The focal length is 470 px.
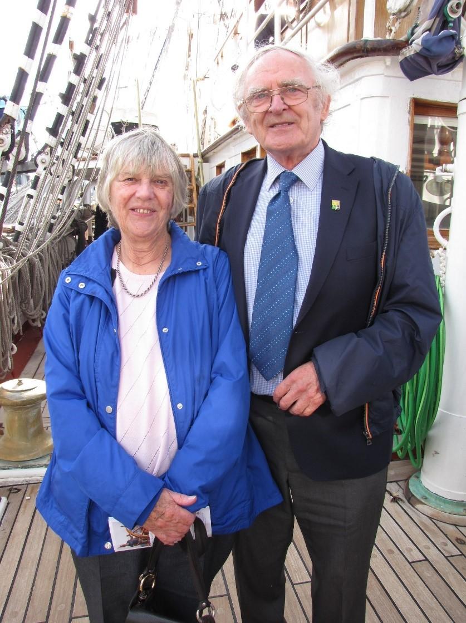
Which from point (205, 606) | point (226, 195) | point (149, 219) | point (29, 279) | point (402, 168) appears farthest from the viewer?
point (29, 279)

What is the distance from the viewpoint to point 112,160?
136cm

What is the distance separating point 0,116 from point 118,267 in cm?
245

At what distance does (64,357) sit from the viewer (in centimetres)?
129

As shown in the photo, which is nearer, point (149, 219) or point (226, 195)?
point (149, 219)

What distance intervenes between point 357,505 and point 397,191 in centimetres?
97

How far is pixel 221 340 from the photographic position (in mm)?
1359

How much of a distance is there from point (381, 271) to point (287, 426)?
545 millimetres

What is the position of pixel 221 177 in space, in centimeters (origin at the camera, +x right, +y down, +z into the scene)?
(-4, -50, 176)

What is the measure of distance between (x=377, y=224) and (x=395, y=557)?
172 centimetres

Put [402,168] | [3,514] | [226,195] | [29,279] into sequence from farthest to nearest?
[29,279], [402,168], [3,514], [226,195]

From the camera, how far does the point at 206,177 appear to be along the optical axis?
38.3ft

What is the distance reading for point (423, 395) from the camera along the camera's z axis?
2.59 meters

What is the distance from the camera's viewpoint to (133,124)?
39.4 feet

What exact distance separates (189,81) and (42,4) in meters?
15.4

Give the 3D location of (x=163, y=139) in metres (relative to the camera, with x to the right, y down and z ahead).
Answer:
(-0.21, -0.51, 1.40)

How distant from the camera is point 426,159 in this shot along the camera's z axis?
332 cm

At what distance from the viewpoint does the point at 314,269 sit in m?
1.35

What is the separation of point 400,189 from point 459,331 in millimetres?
1355

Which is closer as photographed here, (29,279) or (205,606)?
(205,606)

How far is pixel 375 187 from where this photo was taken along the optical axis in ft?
4.66

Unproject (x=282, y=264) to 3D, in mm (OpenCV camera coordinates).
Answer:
(147, -141, 1401)

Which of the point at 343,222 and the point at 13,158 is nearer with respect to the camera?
the point at 343,222
